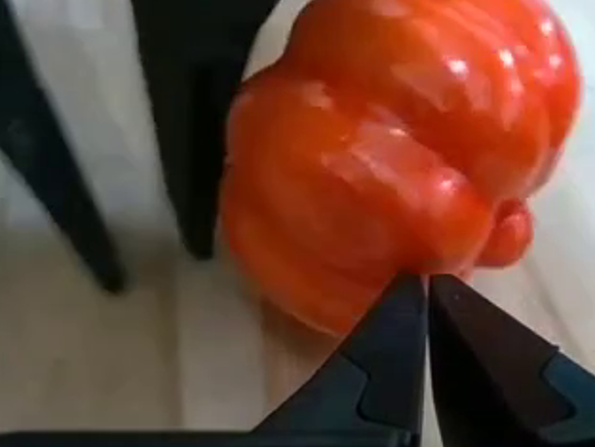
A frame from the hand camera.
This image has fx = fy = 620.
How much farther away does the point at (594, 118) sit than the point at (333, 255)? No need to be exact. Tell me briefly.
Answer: Estimated 11cm.
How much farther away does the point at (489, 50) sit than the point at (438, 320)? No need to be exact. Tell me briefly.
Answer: Estimated 2cm.
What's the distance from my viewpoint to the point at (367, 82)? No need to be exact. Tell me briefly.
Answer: 11cm.
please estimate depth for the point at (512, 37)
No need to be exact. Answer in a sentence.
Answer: The camera is 12cm from the point at (512, 37).
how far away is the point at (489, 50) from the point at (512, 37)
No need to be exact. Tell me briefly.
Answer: Estimated: 1cm.
